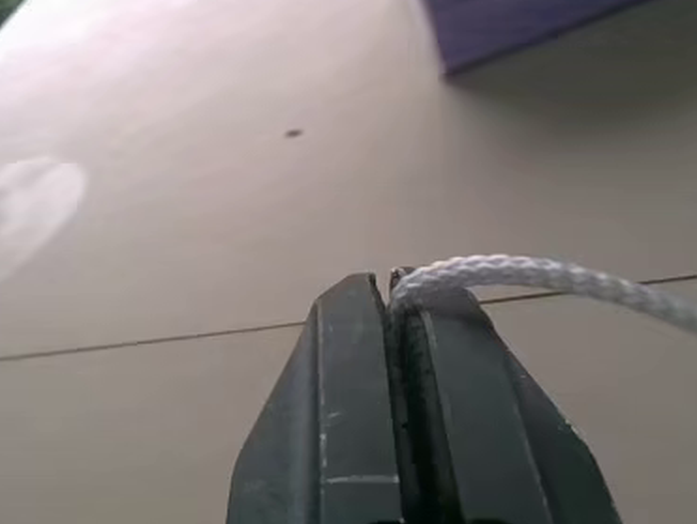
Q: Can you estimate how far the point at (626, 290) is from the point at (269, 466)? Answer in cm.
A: 4.9 cm or so.
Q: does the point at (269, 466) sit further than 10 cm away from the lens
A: nope
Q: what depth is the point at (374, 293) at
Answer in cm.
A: 8.9 cm.
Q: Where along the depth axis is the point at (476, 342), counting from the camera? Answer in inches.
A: Somewhere near 3.0 in.
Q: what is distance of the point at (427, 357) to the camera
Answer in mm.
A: Around 74 mm.
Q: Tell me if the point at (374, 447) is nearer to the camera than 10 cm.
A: yep
